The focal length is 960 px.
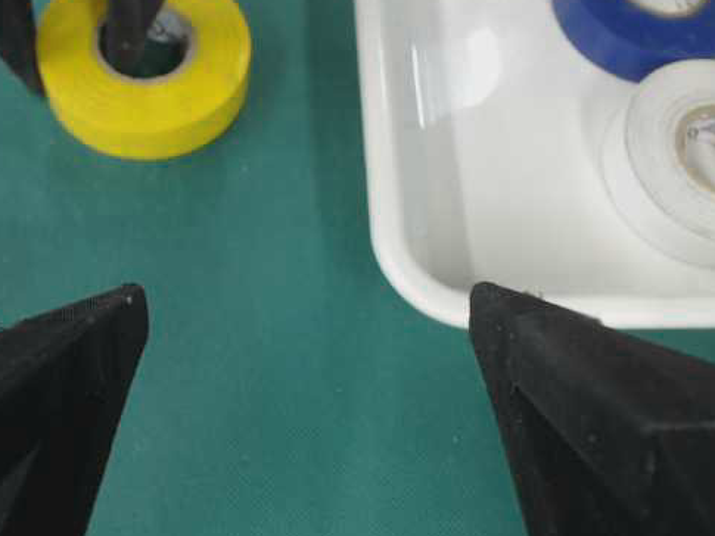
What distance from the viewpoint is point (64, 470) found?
12.5cm

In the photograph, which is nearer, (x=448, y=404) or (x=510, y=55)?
(x=448, y=404)

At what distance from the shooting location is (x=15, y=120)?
32.4 centimetres

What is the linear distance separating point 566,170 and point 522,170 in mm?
17

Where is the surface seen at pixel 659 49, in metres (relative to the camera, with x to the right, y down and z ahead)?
(0.111, -0.081, 0.356)

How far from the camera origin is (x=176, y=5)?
0.331 meters

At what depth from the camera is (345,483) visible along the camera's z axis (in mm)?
289

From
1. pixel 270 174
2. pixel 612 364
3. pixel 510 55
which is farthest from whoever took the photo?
pixel 510 55

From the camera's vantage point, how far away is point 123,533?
0.274 m

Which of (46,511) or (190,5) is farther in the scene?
(190,5)

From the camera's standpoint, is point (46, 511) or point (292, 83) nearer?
point (46, 511)

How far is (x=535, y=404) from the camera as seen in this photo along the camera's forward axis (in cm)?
12.3

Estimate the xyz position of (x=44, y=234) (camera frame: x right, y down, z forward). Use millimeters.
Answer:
(-101, -11, 308)

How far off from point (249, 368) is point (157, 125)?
8.5 cm

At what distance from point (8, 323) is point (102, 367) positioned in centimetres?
17.8

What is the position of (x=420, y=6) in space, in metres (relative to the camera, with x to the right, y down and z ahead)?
(0.024, -0.101, 0.371)

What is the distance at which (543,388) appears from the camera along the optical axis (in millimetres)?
120

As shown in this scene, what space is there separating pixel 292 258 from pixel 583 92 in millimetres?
134

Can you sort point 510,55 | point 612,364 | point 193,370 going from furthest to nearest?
point 510,55
point 193,370
point 612,364

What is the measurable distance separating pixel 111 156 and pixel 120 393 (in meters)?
0.196

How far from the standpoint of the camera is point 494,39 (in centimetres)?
37.1

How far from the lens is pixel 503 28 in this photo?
14.70 inches

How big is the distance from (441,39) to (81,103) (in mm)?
138
